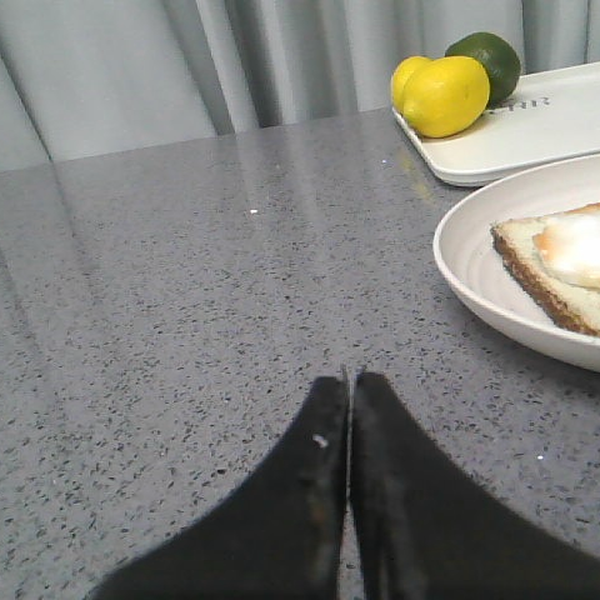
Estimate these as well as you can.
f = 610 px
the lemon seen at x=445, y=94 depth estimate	49.2 cm
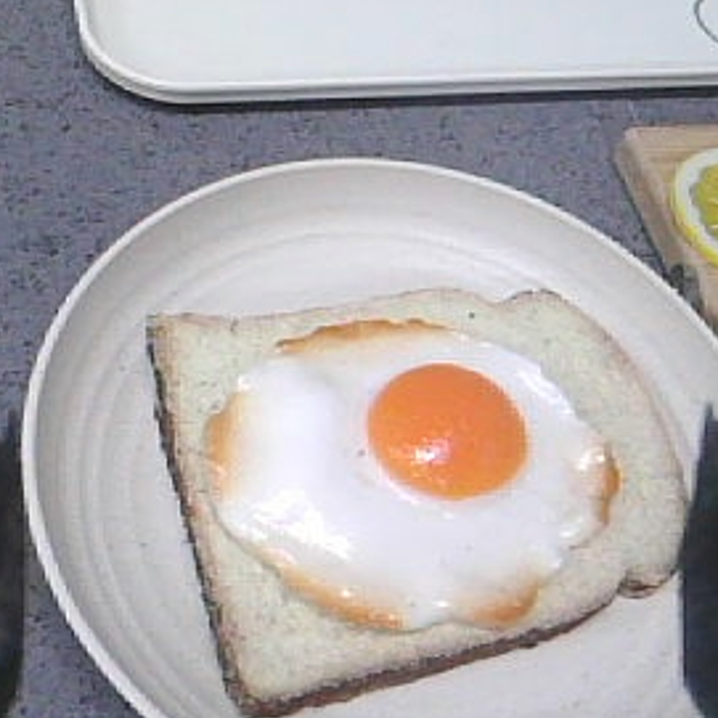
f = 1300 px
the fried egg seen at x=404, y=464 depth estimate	32.6 cm
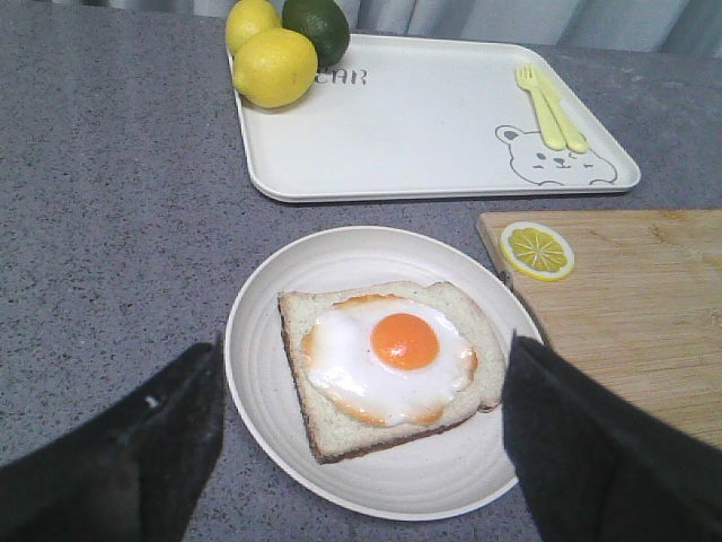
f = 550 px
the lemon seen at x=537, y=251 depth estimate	43.0 cm
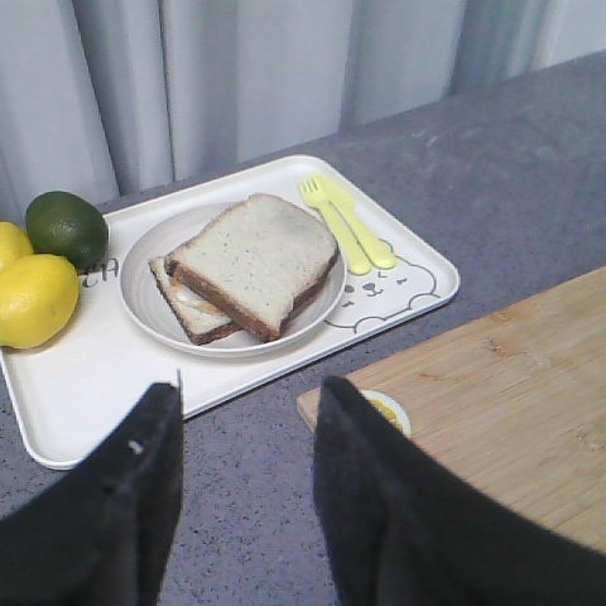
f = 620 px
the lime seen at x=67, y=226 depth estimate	53.9 cm
